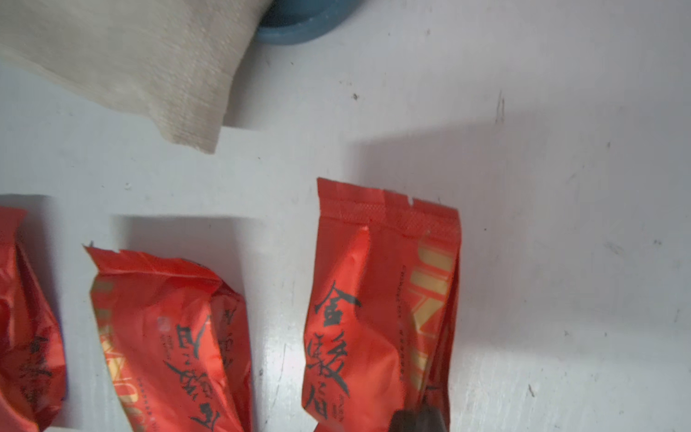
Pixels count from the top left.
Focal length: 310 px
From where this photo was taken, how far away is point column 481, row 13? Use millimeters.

113 mm, roughly.

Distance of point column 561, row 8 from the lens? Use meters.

Its depth is about 0.108 m.

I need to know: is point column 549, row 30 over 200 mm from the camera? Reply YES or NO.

NO

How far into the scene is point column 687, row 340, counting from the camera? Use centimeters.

Point column 687, row 340 sits about 10.3 cm away.

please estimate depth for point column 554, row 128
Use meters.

That's 0.110 m.

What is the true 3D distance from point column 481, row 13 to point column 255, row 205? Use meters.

It comes to 0.109 m.

